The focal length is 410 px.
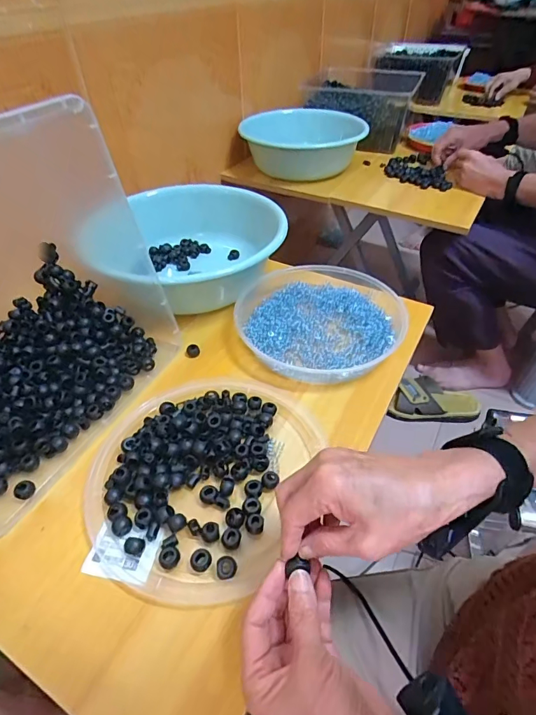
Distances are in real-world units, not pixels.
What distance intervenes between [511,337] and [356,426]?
3.221ft

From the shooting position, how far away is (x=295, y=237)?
5.559ft

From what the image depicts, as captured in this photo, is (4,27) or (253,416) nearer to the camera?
(253,416)

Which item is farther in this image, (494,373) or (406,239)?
(406,239)

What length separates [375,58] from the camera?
57.29 inches

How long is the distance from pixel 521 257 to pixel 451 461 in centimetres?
78.2

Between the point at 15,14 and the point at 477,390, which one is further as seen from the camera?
the point at 477,390

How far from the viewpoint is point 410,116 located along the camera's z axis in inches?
55.95

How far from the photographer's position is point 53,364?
0.485 meters

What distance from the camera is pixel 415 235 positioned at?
1642mm

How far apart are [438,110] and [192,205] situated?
45.13 inches

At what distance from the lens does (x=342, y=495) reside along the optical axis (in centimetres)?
25.2

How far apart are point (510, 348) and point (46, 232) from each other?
4.128ft

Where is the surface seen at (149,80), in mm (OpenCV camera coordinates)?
(-242, -564, 843)

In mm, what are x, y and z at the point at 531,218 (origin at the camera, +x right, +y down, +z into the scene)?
(553, -292, 857)

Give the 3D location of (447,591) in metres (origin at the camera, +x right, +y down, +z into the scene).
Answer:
(0.184, 0.239, 0.422)

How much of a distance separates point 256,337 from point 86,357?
0.211 metres

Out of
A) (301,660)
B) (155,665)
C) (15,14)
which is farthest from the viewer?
(15,14)

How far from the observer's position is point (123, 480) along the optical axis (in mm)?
404

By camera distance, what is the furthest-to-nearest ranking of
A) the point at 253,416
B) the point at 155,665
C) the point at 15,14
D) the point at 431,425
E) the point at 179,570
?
the point at 431,425
the point at 15,14
the point at 253,416
the point at 179,570
the point at 155,665

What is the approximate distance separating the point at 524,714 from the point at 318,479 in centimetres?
19.1

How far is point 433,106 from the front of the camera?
1.375m

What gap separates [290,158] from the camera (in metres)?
0.926
